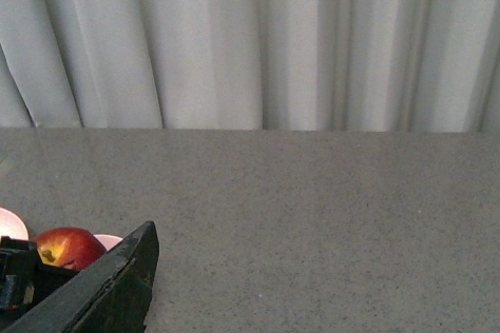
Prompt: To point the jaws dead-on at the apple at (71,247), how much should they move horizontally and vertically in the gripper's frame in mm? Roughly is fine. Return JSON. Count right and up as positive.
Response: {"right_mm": -201, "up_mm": -201}

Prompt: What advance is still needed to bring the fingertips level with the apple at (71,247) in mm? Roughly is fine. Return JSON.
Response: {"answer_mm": 197}

